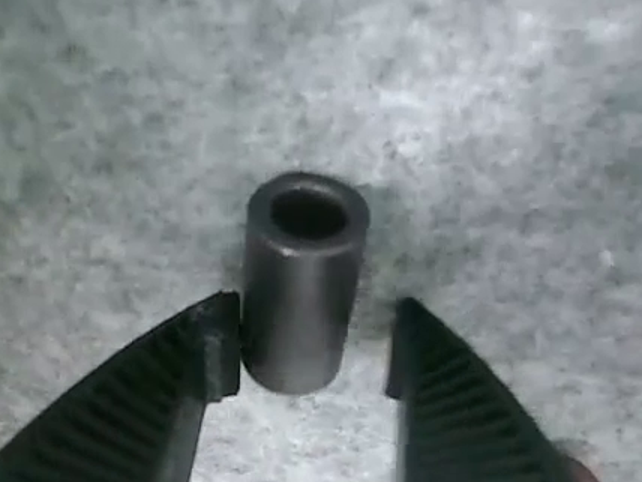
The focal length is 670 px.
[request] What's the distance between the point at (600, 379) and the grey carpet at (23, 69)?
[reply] 0.114 m
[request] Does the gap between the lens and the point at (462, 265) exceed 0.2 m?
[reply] no
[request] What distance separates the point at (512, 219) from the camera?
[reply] 0.107 m
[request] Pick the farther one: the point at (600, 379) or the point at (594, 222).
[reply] the point at (600, 379)
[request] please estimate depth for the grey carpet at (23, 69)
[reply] 0.094 m
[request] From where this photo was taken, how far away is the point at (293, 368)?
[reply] 0.108 m
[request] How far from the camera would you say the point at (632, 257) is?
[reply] 0.111 m
